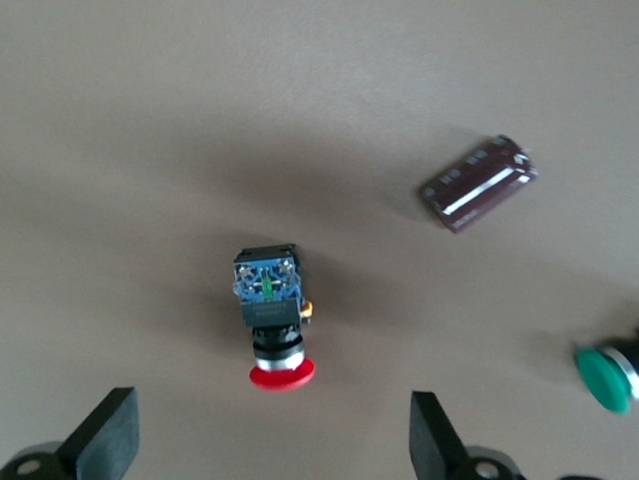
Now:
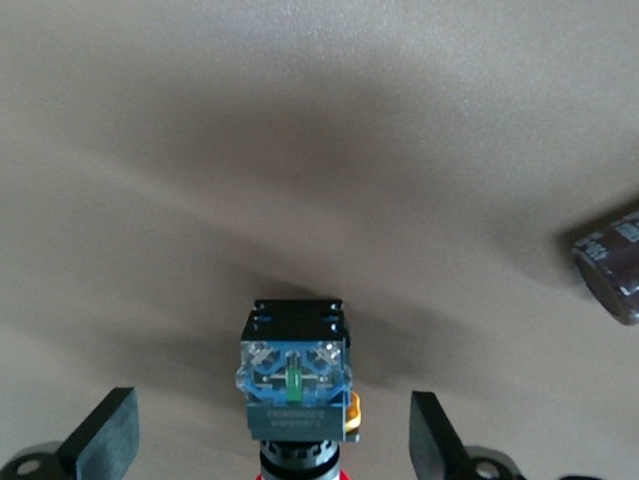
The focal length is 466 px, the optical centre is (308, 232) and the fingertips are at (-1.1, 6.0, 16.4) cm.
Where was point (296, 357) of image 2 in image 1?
[266, 270]
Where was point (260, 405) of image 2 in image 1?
[248, 303]
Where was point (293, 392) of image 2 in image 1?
[267, 293]
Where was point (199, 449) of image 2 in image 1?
[215, 356]
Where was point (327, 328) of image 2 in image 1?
[284, 254]
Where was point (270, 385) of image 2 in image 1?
[253, 290]
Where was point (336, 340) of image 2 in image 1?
[288, 257]
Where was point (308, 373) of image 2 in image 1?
[275, 280]
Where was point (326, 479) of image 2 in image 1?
[294, 351]
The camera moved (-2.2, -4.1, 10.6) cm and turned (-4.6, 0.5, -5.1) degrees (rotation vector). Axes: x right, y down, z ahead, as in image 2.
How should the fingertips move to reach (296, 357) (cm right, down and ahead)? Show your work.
In image 1: (266, 270)
Lens distortion: small
Corrected for the turn = (266, 270) rotated by (4.6, -0.5, 5.1) degrees = (260, 229)
Disparity in y = 229 - 357 = -128 px
Pixels from centre = 229 - 232 = -3 px
Depth = (focal length · move down - pixels from centre · move ahead) / disparity = (466 · (-4.1) - (-3) · 10.6) / (-128) = (-1910.6 - (-31.8)) / (-128) = -1878.8 / (-128) = 14.7 cm
Right of the camera = (x - centre x) · depth / focal length = (296 - 308) · 14.7 / 466 = -0.4 cm
Down from the camera = (y - centre y) · depth / focal length = (357 - 232) · 14.7 / 466 = 3.9 cm
Offset = (right, down, depth) - fingertips = (-0.4, 3.9, 14.7) - (-1.1, 6.0, 16.4) = (0.7, -2.1, -1.7) cm
Between the fingers? no
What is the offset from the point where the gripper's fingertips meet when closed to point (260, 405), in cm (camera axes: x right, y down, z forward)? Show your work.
In image 1: (248, 303)
Lens distortion: small
Corrected for the turn = (248, 303) rotated by (4.6, -0.5, 5.1) degrees = (240, 259)
Disparity in y = 259 - 405 = -146 px
Pixels from centre = 259 - 232 = 27 px
Depth = (focal length · move down - pixels from centre · move ahead) / disparity = (466 · (-4.1) - 27 · 10.6) / (-146) = (-1910.6 - 286.2) / (-146) = -2196.8 / (-146) = 15.0 cm
Right of the camera = (x - centre x) · depth / focal length = (260 - 308) · 15.0 / 466 = -1.5 cm
Down from the camera = (y - centre y) · depth / focal length = (405 - 232) · 15.0 / 466 = 5.6 cm
Offset = (right, down, depth) - fingertips = (-1.5, 5.6, 15.0) - (-1.1, 6.0, 16.4) = (-0.4, -0.4, -1.4) cm
Between the fingers? yes
